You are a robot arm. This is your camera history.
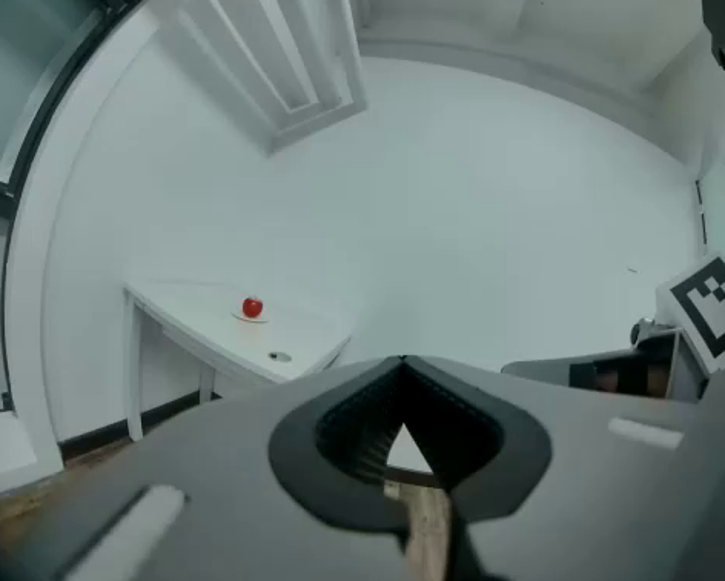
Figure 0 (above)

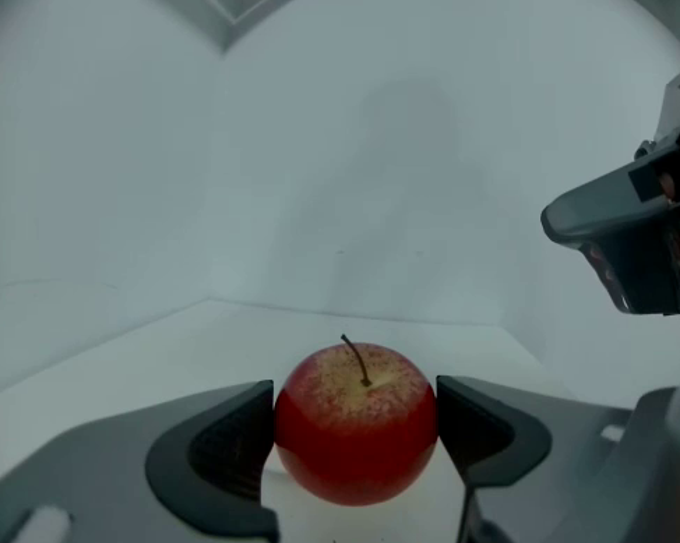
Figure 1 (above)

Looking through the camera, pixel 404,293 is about 47 centimeters away.
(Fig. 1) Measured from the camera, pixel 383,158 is 43 centimeters away.
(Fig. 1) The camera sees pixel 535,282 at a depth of 38 centimeters.
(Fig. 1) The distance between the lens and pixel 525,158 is 34 centimeters.
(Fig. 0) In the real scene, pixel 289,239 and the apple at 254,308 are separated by 48 centimeters, point to point.
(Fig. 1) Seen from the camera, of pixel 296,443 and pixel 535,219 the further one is pixel 535,219.
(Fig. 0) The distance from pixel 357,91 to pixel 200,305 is 130 centimeters.
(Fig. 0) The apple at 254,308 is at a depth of 90 centimeters.
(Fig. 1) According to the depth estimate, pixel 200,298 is 58 centimeters from the camera.
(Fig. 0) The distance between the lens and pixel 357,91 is 101 centimeters.
